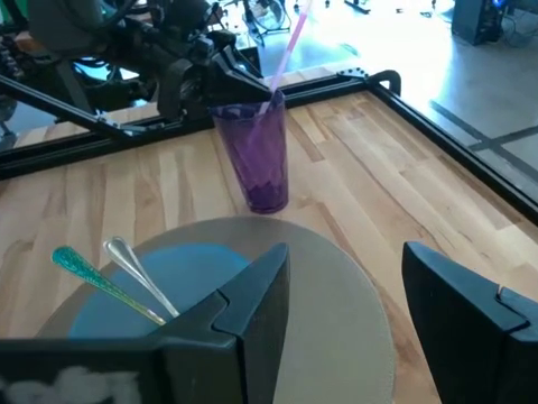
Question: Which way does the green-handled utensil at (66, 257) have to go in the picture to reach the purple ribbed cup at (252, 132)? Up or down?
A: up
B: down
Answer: A

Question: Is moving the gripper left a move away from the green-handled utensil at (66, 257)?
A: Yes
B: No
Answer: B

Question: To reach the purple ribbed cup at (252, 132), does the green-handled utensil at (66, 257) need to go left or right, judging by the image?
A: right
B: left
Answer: A

